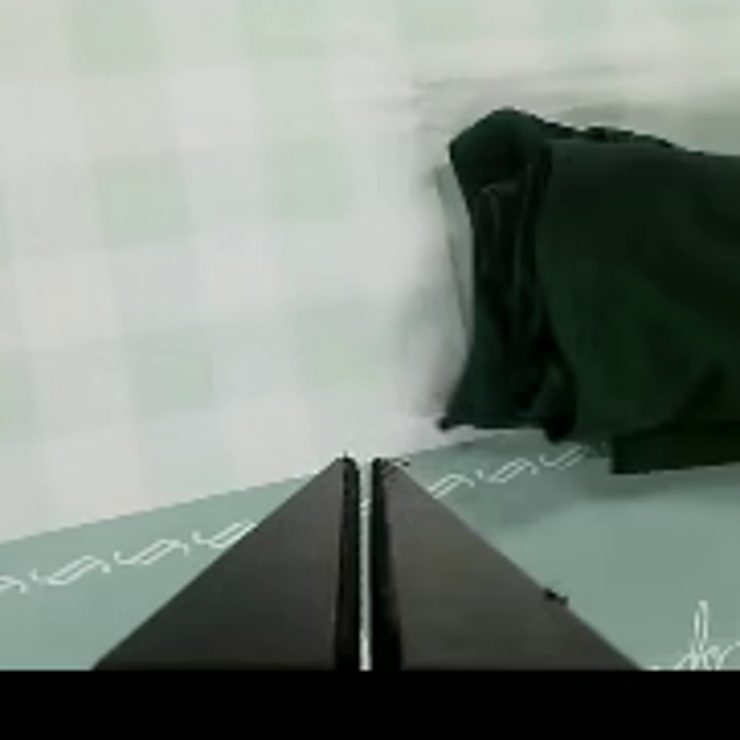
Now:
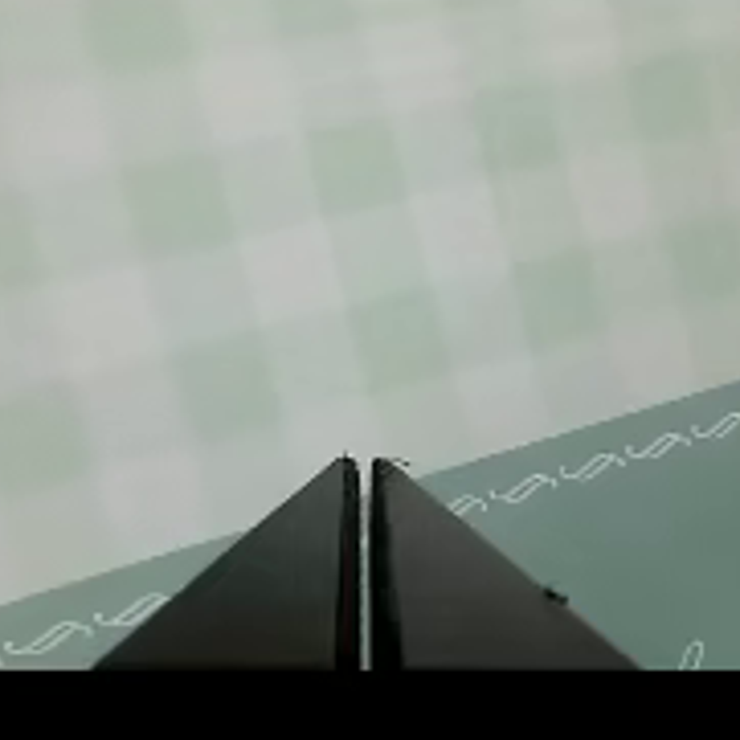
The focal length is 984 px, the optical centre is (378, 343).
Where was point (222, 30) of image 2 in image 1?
[194, 47]
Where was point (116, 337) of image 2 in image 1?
[73, 315]
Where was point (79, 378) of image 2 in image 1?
[35, 350]
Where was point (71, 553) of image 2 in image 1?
[13, 513]
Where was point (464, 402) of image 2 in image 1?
[391, 402]
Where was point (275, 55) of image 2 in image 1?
[241, 73]
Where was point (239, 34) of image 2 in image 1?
[208, 51]
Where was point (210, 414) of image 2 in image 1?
[154, 394]
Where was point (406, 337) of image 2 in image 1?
[342, 337]
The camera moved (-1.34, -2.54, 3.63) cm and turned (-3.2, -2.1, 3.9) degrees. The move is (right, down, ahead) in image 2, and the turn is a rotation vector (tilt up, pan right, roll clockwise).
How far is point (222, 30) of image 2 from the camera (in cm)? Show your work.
Match in image 1: (194, 47)
Lens distortion: small
Corrected for the turn = (194, 47) rotated by (3.2, 2.1, -3.9) degrees = (206, 0)
Shift in y = 0 - 30 = -30 px
Pixels from centre = 0 - 343 = -343 px
Depth = (focal length · move down - pixels from centre · move ahead) / shift = (984 · (-2.54) - (-343) · 3.63) / (-30) = (-2499.36 - (-1245.09)) / (-30) = -1254.27 / (-30) = 41.8 cm
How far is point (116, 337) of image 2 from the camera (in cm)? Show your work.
Match in image 1: (73, 315)
Lens distortion: small
Corrected for the turn = (73, 315) rotated by (3.2, 2.1, -3.9) degrees = (108, 280)
Shift in y = 280 - 337 = -57 px
Pixels from centre = 280 - 343 = -63 px
Depth = (focal length · move down - pixels from centre · move ahead) / shift = (984 · (-2.54) - (-63) · 3.63) / (-57) = (-2499.36 - (-228.69)) / (-57) = -2270.67 / (-57) = 39.8 cm
